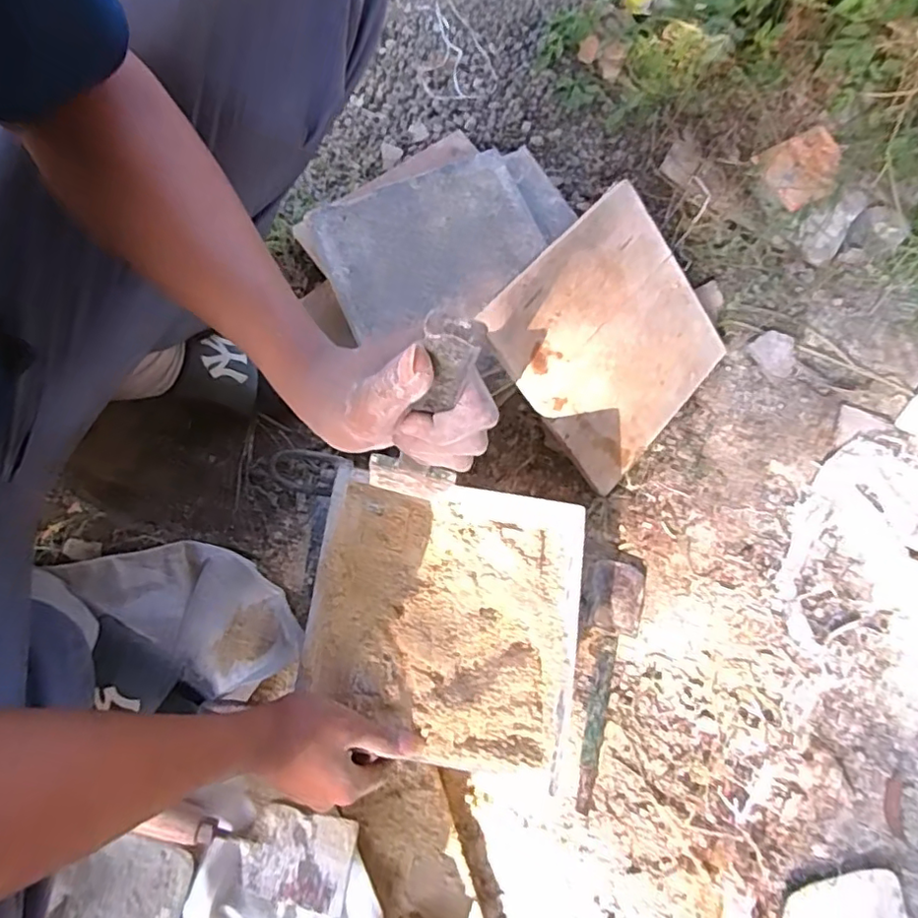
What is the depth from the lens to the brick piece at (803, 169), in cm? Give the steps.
Edges: (762, 190), (842, 150)
True size across the view ≈ 11.5 cm
Size in the image = √((842 - 762)² + (190 - 150)²) = 89 px
Focal length ≈ 590 px
Depth = focal length × true size / size in the image = 590 × 11.5 / 89 = 76.2 cm
